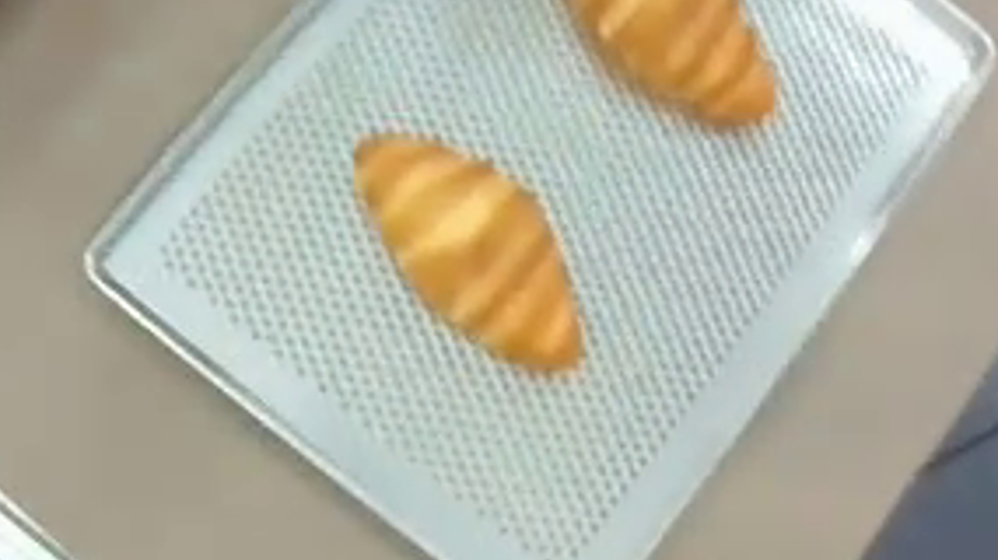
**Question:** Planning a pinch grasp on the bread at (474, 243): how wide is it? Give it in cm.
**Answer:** 6.7

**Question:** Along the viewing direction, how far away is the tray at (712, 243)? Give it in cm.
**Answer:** 64.0

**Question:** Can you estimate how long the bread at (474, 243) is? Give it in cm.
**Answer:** 12.9

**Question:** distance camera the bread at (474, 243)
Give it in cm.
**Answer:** 58.0

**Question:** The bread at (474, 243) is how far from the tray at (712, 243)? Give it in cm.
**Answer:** 13.7

